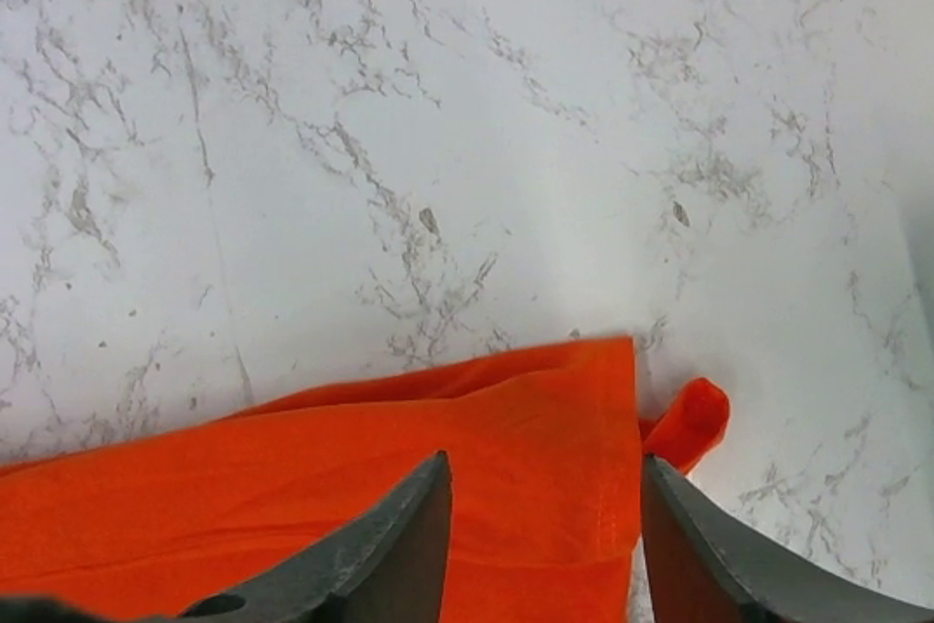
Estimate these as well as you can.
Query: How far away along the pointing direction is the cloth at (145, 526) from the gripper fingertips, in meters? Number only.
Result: 0.081
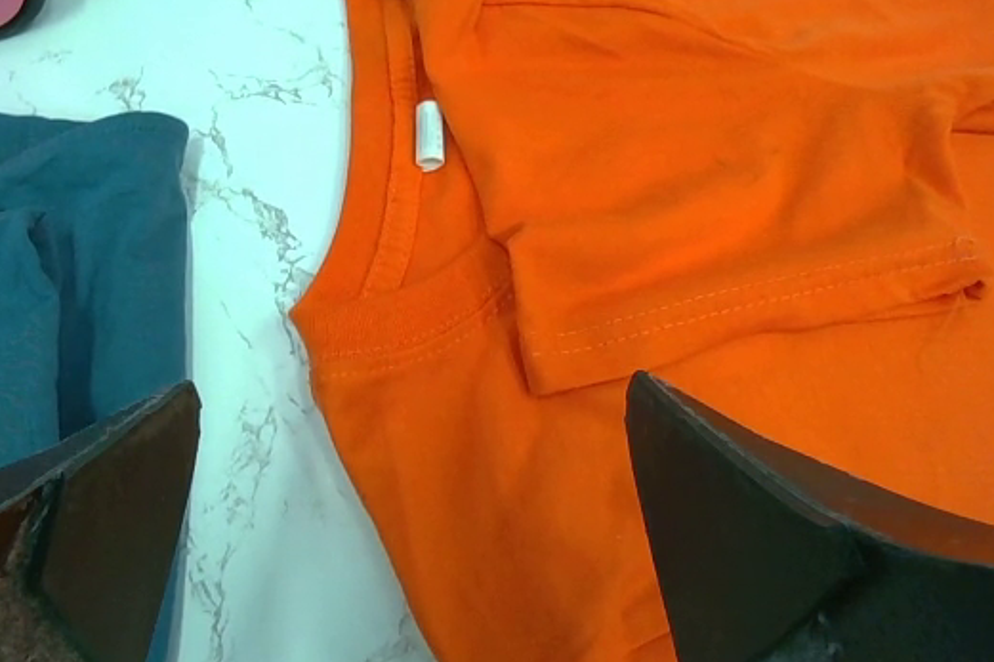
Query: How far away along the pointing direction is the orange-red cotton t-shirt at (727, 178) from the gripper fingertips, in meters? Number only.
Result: 0.122
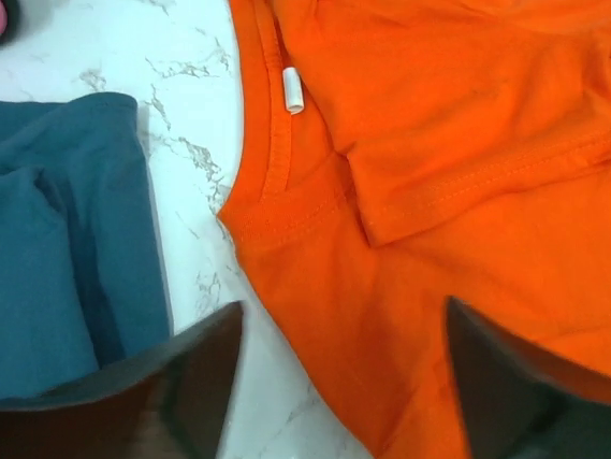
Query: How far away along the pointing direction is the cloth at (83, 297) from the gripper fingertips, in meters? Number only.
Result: 0.027
